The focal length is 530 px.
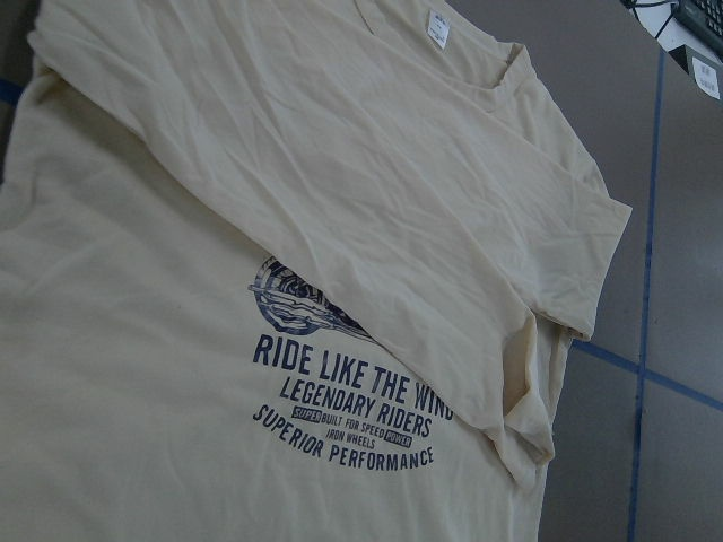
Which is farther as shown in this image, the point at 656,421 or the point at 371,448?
the point at 656,421

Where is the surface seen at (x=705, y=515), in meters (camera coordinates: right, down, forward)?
(0.365, 0.257, 0.554)

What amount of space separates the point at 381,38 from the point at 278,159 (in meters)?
0.133

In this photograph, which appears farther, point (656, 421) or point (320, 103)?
point (656, 421)

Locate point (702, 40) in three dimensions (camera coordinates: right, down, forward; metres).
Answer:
(0.626, -0.431, 0.960)

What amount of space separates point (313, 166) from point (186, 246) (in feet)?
0.313

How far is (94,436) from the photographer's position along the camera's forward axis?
0.242m

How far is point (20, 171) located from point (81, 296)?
0.063 meters

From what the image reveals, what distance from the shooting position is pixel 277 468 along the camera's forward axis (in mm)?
290

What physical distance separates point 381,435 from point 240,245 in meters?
0.147

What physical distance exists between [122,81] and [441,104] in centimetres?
22.9

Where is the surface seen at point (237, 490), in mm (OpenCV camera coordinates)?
(-65, 114, 276)

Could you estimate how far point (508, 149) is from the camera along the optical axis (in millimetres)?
438

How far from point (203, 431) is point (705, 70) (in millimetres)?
893

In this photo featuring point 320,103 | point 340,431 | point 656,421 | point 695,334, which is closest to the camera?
point 340,431

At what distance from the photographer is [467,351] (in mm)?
380

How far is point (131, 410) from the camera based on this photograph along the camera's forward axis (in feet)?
0.827

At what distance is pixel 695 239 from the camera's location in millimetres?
620

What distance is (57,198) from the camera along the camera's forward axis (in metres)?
0.246

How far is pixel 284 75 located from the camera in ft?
1.062

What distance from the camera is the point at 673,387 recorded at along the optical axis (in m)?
0.549

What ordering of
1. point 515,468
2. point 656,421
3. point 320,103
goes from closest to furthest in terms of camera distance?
point 320,103, point 515,468, point 656,421

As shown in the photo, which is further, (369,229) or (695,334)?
(695,334)
